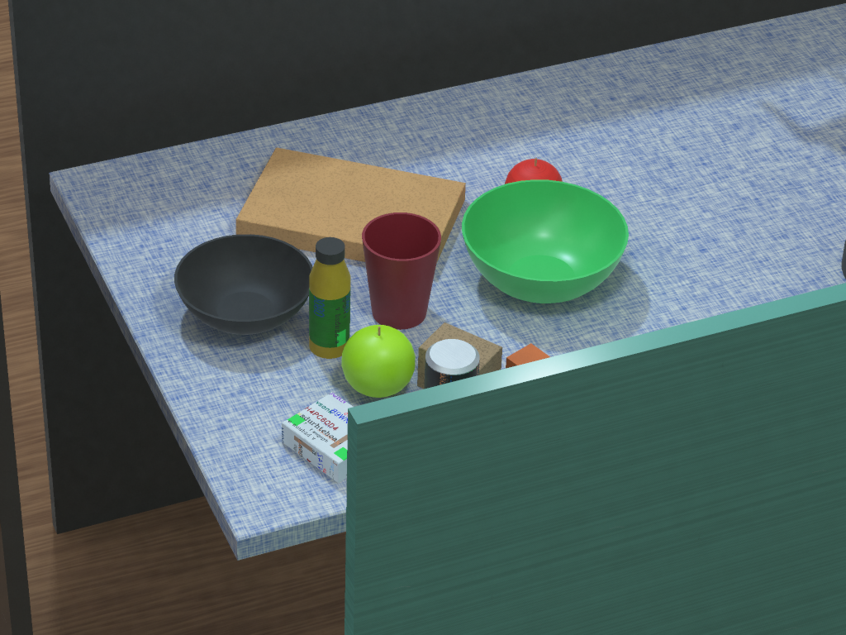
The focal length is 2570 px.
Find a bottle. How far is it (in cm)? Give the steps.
Position in the image: (329, 300)
Edges: (309, 298), (349, 298)
Size in pixels = 349 - 309 = 40 px
Real size: about 4.2 cm
Depth = focal length * real size / size in pixels = 2570 * 4.2 / 40 = 269.9 cm
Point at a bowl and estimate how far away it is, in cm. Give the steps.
Position in the image: (244, 283)
Edges: (174, 274), (308, 293)
Size in pixels = sqrt((308 - 174)^2 + (293 - 274)^2) = 135 px
Real size: about 14.4 cm
Depth = focal length * real size / size in pixels = 2570 * 14.4 / 135 = 274.1 cm
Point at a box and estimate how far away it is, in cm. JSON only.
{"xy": [320, 435], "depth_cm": 256.2}
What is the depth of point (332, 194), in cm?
287.6
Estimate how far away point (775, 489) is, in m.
2.23
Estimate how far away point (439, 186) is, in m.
2.89
